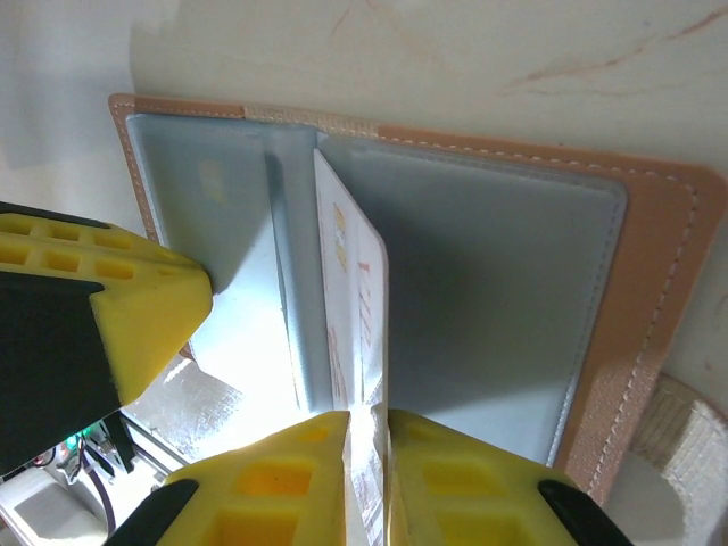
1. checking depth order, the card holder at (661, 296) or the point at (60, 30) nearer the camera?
The card holder at (661, 296), I think.
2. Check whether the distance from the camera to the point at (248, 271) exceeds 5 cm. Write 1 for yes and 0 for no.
1
